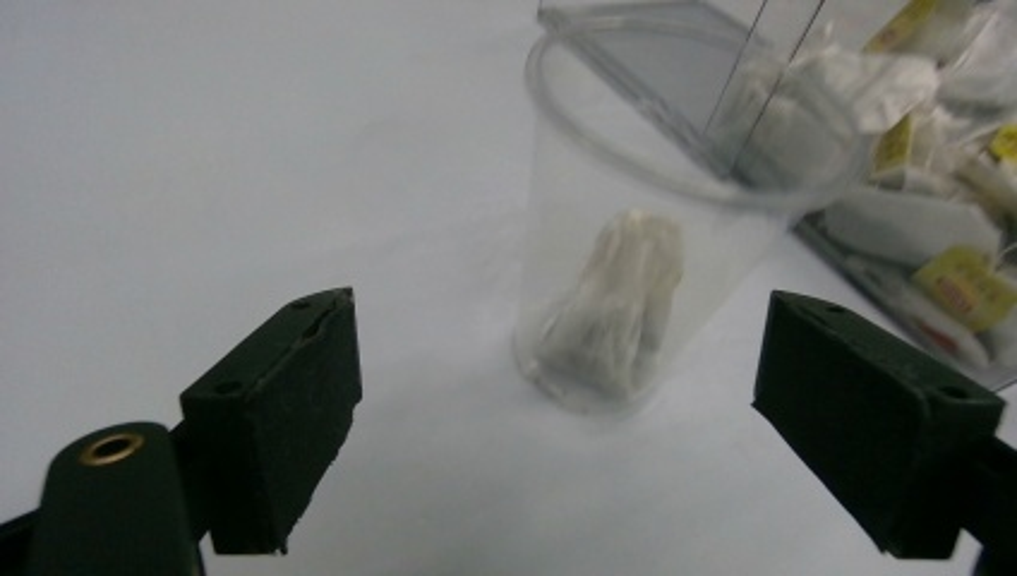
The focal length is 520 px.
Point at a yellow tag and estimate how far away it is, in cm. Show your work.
Location: (972, 294)
Opposite edges: (946, 309), (988, 267)
Size in the image = √((988 − 946)² + (309 − 267)²) = 59 px
True size ≈ 2.0 cm
Depth = focal length × true size ÷ size in the image = 520 × 2.0 ÷ 59 = 17.6 cm
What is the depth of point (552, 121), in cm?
9.3
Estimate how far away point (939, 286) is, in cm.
18.9
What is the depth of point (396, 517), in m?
0.135
